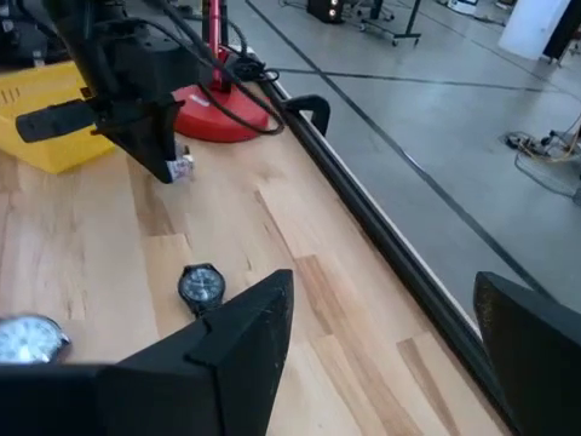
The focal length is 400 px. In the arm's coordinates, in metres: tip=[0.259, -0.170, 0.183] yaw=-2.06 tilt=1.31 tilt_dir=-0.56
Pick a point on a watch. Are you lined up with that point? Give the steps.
Watch: at (200, 282)
Spot straight below the gripper: below the image
Error right in the image ≈ -0.088 m
Error up in the image ≈ 0.150 m
Image right, in the arm's axes = (cos(yaw), sin(yaw)) = (cos(-2.06), sin(-2.06)) = (-0.470, -0.883)
Image up, in the arm's axes = (-sin(yaw), cos(yaw)) = (0.883, -0.470)
Move = error right × image right + error up × image up = -0.088 × (-0.470, -0.883) + 0.150 × (0.883, -0.470) = (0.174, 0.007) m
Target = tip + move = (0.259, -0.170) + (0.174, 0.007) = (0.433, -0.163) m
Distance to move = √(0.174² + 0.007²) = 0.174 m
Lined up (within 0.02 m)? 0.174 ≥ 0.02, so no
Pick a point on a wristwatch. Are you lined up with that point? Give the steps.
Wristwatch: at (23, 339)
Spot straight below the gripper: below the image
Error right in the image ≈ -0.178 m
Error up in the image ≈ 0.079 m
Image right, in the arm's axes = (cos(yaw), sin(yaw)) = (cos(-2.06), sin(-2.06)) = (-0.470, -0.883)
Image up, in the arm's axes = (-sin(yaw), cos(yaw)) = (0.883, -0.470)
Move = error right × image right + error up × image up = -0.178 × (-0.470, -0.883) + 0.079 × (0.883, -0.470) = (0.153, 0.120) m
Target = tip + move = (0.259, -0.170) + (0.153, 0.120) = (0.412, -0.050) m
Distance to move = √(0.153² + 0.120²) = 0.194 m
Lined up (within 0.02 m)? 0.194 ≥ 0.02, so no
